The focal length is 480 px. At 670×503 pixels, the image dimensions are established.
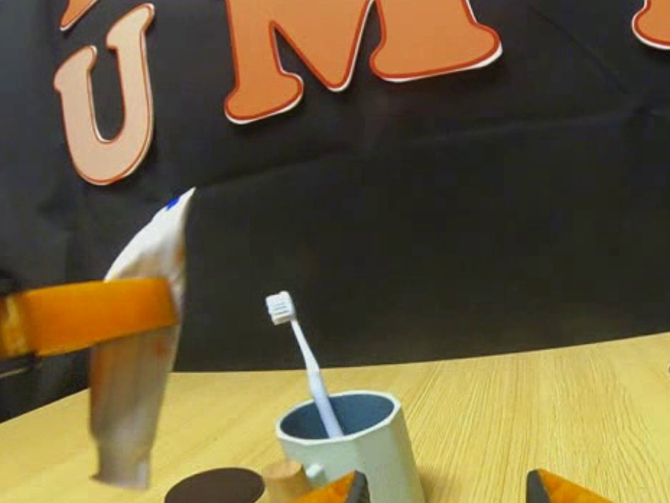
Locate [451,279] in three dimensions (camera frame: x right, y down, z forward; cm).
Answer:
(14.0, 3.8, 54.7)

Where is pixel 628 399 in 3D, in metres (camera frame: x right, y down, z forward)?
(0.247, 0.145, 0.321)

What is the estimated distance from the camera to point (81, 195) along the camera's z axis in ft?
2.44

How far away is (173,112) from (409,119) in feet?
1.12

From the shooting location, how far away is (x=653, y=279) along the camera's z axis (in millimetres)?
449

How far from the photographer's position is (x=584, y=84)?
0.41 meters

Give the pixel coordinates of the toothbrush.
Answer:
(302, 354)

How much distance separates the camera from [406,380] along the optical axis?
0.53 metres

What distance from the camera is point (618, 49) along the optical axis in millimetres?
385

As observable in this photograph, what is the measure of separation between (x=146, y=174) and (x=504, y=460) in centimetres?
64.1

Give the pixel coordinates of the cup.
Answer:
(366, 467)

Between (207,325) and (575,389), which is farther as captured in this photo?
(207,325)

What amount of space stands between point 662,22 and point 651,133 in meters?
0.15

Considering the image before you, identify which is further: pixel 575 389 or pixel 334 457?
pixel 575 389

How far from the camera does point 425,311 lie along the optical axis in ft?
1.88

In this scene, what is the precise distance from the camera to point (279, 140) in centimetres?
57.1

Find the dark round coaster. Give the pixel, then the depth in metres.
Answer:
[214, 495], 0.317 metres

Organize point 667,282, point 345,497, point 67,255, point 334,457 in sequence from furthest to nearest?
point 67,255
point 667,282
point 334,457
point 345,497

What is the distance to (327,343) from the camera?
642 millimetres

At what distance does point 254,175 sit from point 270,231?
0.09 meters
